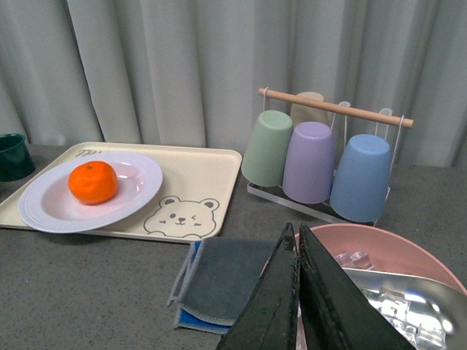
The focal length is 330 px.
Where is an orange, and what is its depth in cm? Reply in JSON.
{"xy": [93, 182], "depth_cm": 53.5}
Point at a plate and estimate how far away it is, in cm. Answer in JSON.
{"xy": [41, 205], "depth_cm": 52.0}
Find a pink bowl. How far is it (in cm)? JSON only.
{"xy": [423, 261], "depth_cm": 34.3}
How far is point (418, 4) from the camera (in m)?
0.54
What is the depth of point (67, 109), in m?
0.69
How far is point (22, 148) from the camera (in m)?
0.64
